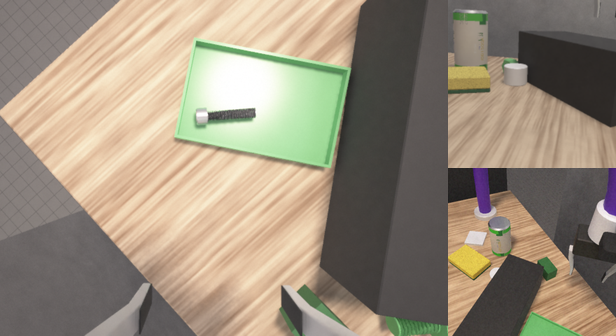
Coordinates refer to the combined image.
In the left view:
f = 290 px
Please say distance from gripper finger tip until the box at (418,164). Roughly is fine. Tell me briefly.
15 centimeters, roughly.
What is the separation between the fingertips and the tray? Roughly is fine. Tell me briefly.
Around 19 centimeters, I'd say.
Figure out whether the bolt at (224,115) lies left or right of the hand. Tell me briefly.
Hmm, right.
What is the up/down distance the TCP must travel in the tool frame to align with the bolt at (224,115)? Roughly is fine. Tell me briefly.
Move 12 centimeters up.
